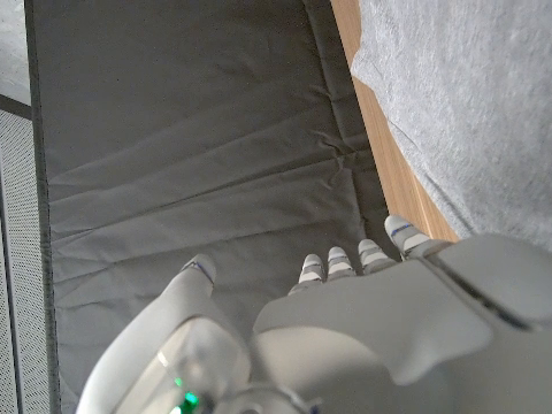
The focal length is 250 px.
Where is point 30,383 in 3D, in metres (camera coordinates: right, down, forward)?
(-0.978, 0.646, 0.939)

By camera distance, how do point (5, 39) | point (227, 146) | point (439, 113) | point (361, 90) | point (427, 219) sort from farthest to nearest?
point (5, 39), point (227, 146), point (361, 90), point (427, 219), point (439, 113)

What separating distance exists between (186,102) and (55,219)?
1.465 ft

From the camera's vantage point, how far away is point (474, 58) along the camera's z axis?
0.147 m

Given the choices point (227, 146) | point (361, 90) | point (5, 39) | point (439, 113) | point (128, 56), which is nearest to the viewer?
point (439, 113)

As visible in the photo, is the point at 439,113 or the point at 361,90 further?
the point at 361,90

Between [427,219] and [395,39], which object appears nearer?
[395,39]

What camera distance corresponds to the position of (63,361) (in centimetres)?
57.8

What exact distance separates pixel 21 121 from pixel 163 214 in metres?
1.226

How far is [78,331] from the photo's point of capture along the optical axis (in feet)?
1.899

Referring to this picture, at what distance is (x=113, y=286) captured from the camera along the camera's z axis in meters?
0.574

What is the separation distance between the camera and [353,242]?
487 mm

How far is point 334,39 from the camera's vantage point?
1.767 ft

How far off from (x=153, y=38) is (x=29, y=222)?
3.321 feet

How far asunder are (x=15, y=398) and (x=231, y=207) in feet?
4.010

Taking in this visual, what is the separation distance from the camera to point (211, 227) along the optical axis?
0.541 m

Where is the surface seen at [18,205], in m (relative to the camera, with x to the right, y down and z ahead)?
(-1.153, -0.006, 1.087)

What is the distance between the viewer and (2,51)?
1.046m

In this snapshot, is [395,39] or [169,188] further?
[169,188]

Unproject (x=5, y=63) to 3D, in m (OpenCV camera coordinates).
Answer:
(-1.197, -0.579, 1.094)

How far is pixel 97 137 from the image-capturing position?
638 millimetres

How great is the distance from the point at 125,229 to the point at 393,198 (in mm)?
574

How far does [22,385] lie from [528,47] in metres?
1.552
